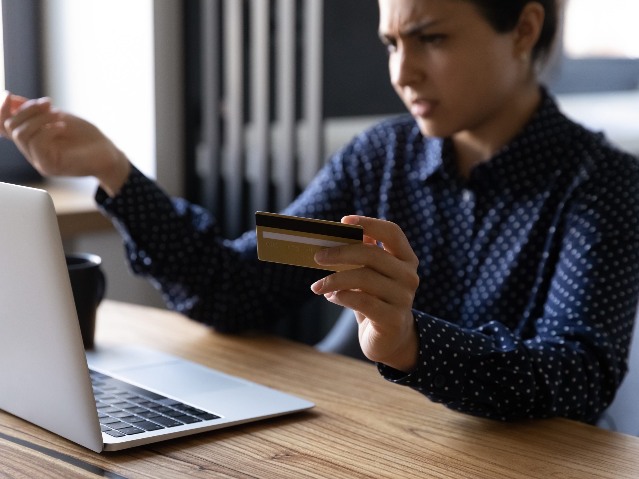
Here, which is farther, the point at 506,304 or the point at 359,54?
the point at 359,54

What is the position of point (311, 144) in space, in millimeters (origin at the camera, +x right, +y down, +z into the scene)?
(-17, -207, 1637)

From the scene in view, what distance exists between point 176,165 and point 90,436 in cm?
130

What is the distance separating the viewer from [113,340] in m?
1.03

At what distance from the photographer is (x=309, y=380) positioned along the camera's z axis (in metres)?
0.89

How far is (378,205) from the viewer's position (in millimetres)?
1316

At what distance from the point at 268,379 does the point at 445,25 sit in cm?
53

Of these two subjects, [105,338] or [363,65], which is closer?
[105,338]

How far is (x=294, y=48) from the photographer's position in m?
1.63

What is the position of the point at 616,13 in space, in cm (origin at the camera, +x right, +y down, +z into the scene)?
(107, -82, 269)

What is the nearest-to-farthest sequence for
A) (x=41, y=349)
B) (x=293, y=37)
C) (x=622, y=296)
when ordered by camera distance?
(x=41, y=349)
(x=622, y=296)
(x=293, y=37)

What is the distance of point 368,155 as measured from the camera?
132 centimetres

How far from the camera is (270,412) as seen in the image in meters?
0.76

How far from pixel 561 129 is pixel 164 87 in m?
1.02

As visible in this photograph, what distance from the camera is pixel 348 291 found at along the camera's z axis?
678 millimetres

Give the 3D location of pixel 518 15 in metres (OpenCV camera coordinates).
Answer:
(0.29, -0.32, 1.09)

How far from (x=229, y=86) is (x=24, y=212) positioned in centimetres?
122

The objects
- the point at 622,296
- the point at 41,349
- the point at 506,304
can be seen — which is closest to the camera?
the point at 41,349

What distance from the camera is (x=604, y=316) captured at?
0.91 metres

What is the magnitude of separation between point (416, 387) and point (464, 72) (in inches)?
19.6

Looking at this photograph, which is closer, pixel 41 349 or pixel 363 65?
pixel 41 349

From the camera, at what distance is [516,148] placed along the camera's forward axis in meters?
1.14

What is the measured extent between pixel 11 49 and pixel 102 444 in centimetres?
152
